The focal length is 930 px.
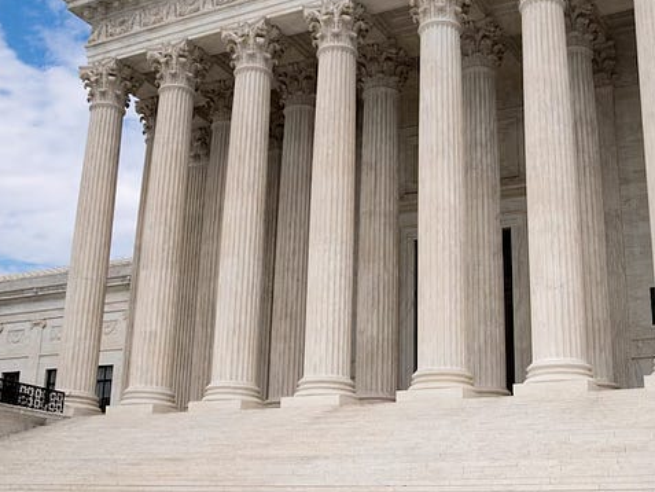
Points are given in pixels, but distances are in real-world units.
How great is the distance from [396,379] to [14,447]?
1121 centimetres

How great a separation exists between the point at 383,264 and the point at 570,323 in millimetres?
8221

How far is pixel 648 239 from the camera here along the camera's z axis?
96.4ft

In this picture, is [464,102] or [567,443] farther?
[464,102]

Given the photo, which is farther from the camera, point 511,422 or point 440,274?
point 440,274

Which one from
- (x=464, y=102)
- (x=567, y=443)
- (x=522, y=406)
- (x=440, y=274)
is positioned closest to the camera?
(x=567, y=443)

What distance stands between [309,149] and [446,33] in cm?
809

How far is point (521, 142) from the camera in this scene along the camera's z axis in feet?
108

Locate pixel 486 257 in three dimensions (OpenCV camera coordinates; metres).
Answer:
(4.71, 0.34, 27.36)

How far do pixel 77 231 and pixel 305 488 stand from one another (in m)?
17.7

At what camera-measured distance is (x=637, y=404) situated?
752 inches

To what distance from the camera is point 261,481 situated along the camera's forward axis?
687 inches

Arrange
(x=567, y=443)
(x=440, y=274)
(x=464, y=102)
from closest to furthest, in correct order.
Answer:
(x=567, y=443)
(x=440, y=274)
(x=464, y=102)

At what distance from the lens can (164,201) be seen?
30478mm

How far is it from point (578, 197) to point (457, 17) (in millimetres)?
6270

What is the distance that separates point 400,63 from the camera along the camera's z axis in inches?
1267

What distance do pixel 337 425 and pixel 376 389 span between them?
618 cm

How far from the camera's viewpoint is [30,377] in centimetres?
4750

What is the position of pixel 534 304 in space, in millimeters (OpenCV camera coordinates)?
(5146, 1441, 22991)

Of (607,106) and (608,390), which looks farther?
(607,106)

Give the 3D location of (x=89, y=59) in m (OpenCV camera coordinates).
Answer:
(-8.43, -6.62, 33.11)

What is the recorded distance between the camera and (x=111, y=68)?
3263 cm

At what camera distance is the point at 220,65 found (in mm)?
33709
